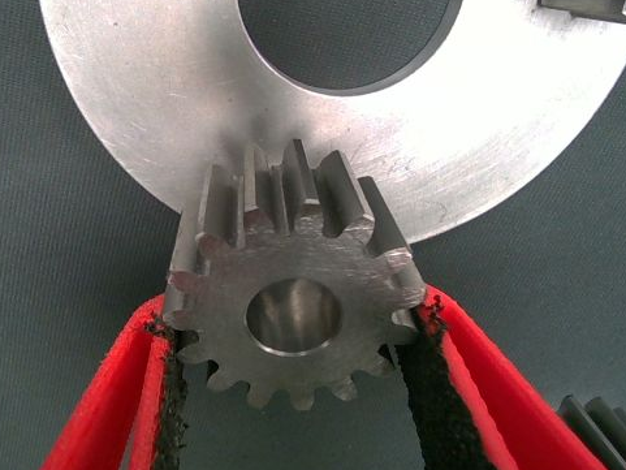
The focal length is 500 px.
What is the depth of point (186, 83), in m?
0.114
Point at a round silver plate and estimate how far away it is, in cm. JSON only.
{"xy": [159, 104], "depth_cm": 11.6}
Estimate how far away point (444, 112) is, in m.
0.118
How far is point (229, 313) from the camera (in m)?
0.078
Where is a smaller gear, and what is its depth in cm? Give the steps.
Position in the image: (293, 294)
Edge pixels: (232, 174), (339, 397)
Span in pixels = sqrt((339 - 232)^2 + (397 - 174)^2) = 247 px
Physical span ≈ 4.4 cm
Depth = focal length * physical span / span in pixels = 500 * 4.4 / 247 = 8.9 cm
